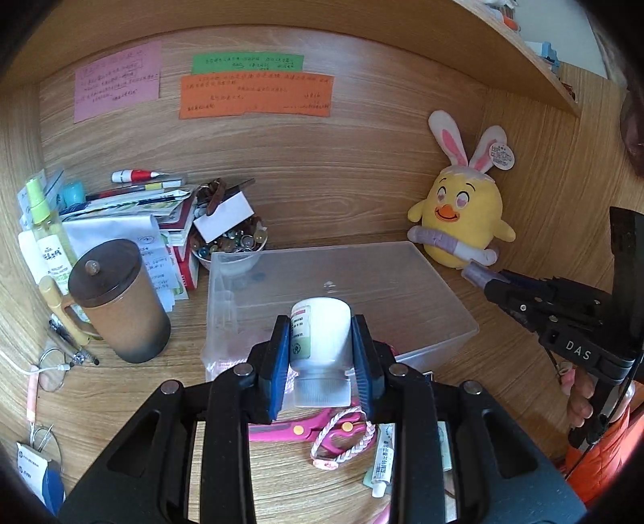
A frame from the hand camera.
Input: What depth would a depth sensor at the camera report for pixel (406,160)?
A) 85.2 cm
B) 395.2 cm
C) 183.5 cm
D) 39.6 cm
Output: D
Input: What depth would a depth sensor at the camera report for pixel (298,270)?
A) 50.5 cm
B) 30.8 cm
Output: B
Input: What depth would a depth sensor at the camera report for pixel (508,371)?
A) 48.7 cm
B) 12.4 cm
C) 24.6 cm
Output: C
Input: What depth would a depth sensor at the camera report for pixel (344,212)?
A) 61.6 cm
B) 42.6 cm
C) 20.4 cm
D) 29.5 cm
Output: B
Input: What depth would a depth sensor at the camera report for pixel (400,310)?
A) 32.2 cm
B) 57.1 cm
C) 18.2 cm
Output: A
Input: What depth would a depth sensor at the camera report for pixel (171,271)?
A) 26.3 cm
B) 49.4 cm
Output: A
Input: So is pixel (176,348) further from the camera than 9.5 cm, would you say?
A) Yes
B) No
Output: A
